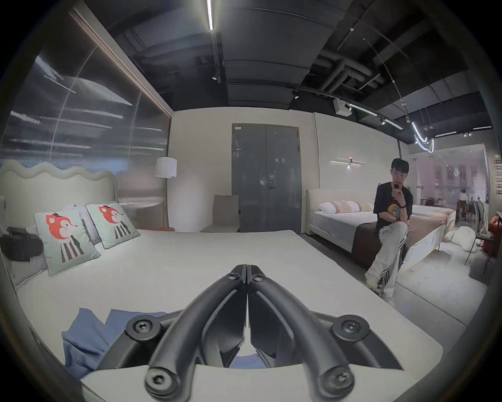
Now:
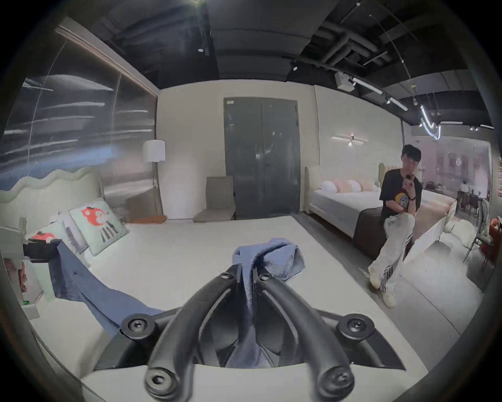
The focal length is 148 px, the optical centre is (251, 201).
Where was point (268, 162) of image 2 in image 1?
[272, 185]
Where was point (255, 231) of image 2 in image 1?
[258, 239]
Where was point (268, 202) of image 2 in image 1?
[271, 223]
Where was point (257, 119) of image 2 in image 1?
[262, 145]
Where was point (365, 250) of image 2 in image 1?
[363, 263]
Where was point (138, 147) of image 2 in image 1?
[152, 162]
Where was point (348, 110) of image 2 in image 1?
[346, 135]
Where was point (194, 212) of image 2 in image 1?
[199, 229]
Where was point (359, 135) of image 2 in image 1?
[357, 158]
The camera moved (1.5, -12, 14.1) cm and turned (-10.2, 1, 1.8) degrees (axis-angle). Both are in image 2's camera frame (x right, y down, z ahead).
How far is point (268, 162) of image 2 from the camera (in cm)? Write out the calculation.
Match in image 1: (272, 185)
Lens distortion: small
Without the rotation = (272, 185) rotated by (10.2, -1, -1.8) degrees = (269, 157)
Shift in y = 157 - 162 = -5 px, too small to triangulate
Depth by eye ~ 269.9 cm
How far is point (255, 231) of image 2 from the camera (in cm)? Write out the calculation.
Match in image 1: (258, 239)
Lens distortion: small
Without the rotation = (258, 239) rotated by (10.2, -1, -1.8) degrees = (256, 212)
Shift in y = 212 - 231 = -19 px
Pixels from centre = 212 - 201 = 11 px
Depth = (focal length * move down - pixels from centre * move ahead) / shift = (148 * (-12) - 11 * 14.1) / (-19) = (-1776 - 155.1) / (-19) = -1931.1 / (-19) = 101.6 cm
